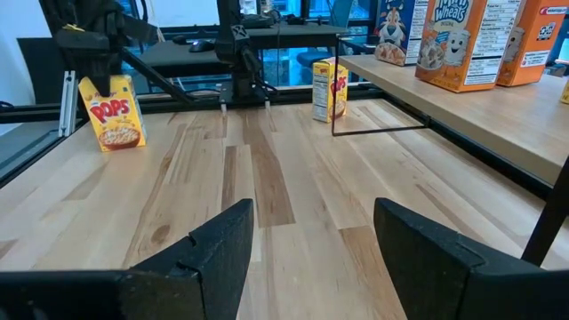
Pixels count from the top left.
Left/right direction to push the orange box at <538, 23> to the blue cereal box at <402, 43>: left.
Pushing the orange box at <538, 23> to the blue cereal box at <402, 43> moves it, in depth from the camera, farther
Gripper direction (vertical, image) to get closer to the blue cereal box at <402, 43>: up.
